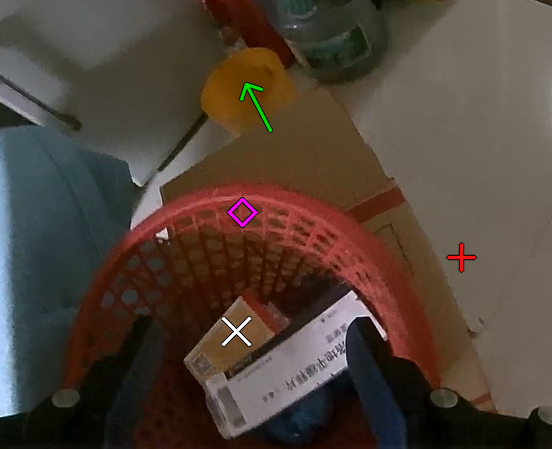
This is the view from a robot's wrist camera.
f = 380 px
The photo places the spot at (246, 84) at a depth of 31.8 in.
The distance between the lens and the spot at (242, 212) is 9.1 in.
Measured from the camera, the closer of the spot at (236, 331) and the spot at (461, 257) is the spot at (236, 331).
